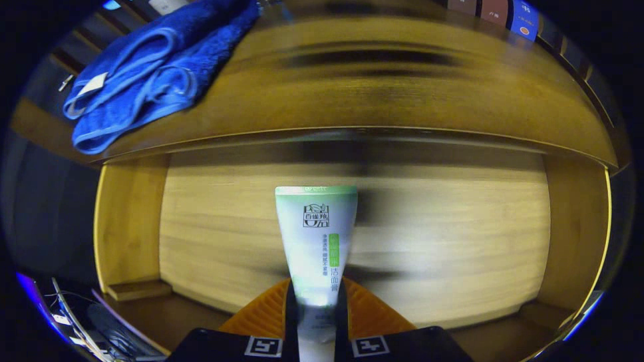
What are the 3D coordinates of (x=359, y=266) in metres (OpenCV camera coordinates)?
(0.032, 0.082, 0.168)

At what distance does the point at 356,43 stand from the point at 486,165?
173 mm

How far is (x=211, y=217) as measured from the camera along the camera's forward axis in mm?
212

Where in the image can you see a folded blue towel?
(154, 73)

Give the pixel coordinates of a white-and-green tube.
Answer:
[316, 239]

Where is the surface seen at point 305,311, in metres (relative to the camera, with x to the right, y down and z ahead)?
(-0.010, 0.092, 0.112)

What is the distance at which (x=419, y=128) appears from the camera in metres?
0.08

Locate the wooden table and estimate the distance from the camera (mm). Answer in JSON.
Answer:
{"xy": [394, 93], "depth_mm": 83}

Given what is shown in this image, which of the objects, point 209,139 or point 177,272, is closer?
point 209,139

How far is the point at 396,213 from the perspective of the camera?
0.17m

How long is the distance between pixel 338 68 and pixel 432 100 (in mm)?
47

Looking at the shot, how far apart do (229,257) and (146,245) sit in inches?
5.20

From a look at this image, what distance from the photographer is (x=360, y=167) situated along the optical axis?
19.1 cm

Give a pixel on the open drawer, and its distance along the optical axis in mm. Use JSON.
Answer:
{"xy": [359, 239], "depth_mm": 175}

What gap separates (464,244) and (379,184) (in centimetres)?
10.0

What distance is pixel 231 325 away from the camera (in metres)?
0.07

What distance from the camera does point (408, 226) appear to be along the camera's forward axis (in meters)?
0.17

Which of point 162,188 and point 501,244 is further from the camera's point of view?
point 162,188

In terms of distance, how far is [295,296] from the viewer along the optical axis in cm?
11.6

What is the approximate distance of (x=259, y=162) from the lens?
0.703 feet
